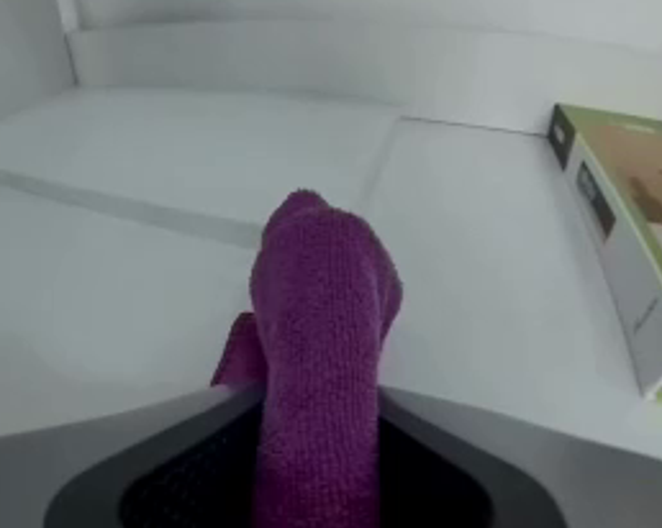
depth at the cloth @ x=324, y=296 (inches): 3.6
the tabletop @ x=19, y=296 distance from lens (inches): 6.4
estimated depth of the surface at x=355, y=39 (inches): 11.4
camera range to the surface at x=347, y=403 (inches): 3.2
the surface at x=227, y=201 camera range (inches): 7.8
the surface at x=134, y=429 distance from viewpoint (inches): 3.1
